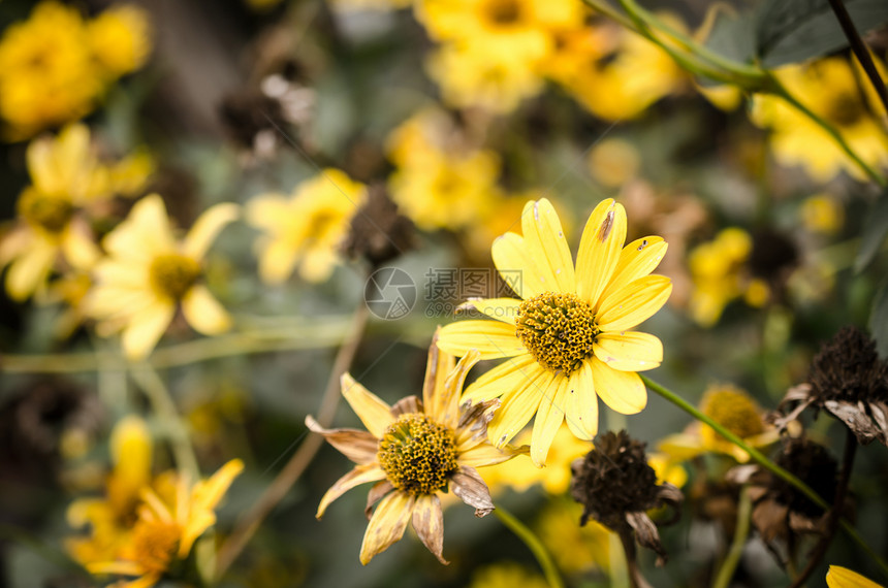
Input: Find the true width of the dark withered flower @ (623, 489). Report lengths in centimeters.
Output: 1.8 centimetres
Input: Find the true width of the textured flower disc @ (417, 454). Report lengths in centimeters.
Output: 1.6 centimetres
Input: Find the true width of the yellow petal @ (600, 250). Report lengths in centimeters.
Output: 0.8 centimetres
Input: Find the true width of the yellow daisy flower @ (566, 325).
[1] 2.3 centimetres
[2] 7.8 centimetres
[3] 5.2 centimetres
[4] 3.5 centimetres
Output: [3] 5.2 centimetres
Input: Sanity check: how long is the dark withered flower @ (623, 489) really?
[1] 9.0 centimetres
[2] 4.8 centimetres
[3] 1.4 centimetres
[4] 2.6 centimetres
Output: [4] 2.6 centimetres
Input: How long is the yellow petal @ (600, 250) in actual size?
[1] 0.5 centimetres
[2] 4.3 centimetres
[3] 2.0 centimetres
[4] 1.0 centimetres
Output: [3] 2.0 centimetres
Input: What depth does the camera see the yellow daisy flower @ (566, 325) at?
[1] 14.5 centimetres
[2] 7.2 centimetres
[3] 29.3 centimetres
[4] 3.6 centimetres
Output: [1] 14.5 centimetres
